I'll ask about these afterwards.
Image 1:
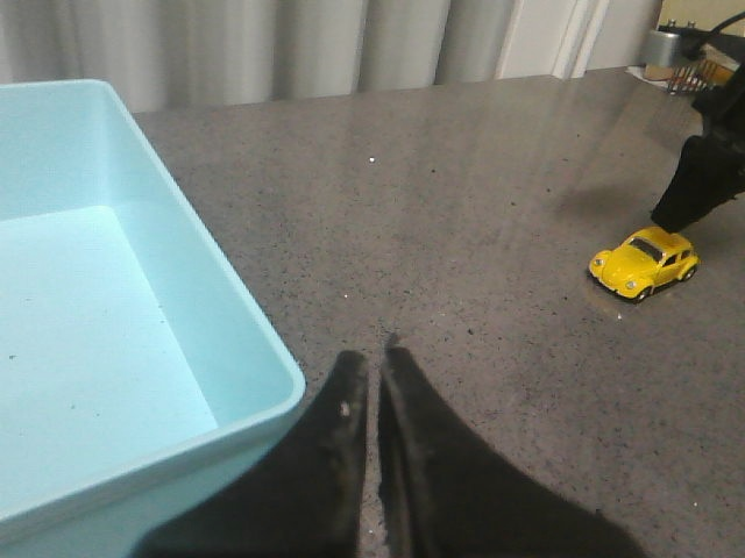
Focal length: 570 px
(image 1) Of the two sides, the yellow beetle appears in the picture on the right.
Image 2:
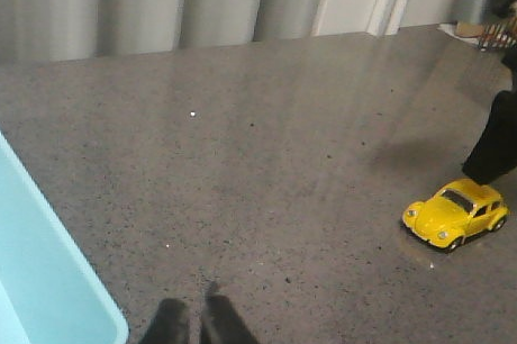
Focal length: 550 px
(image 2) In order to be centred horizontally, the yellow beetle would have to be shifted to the left.
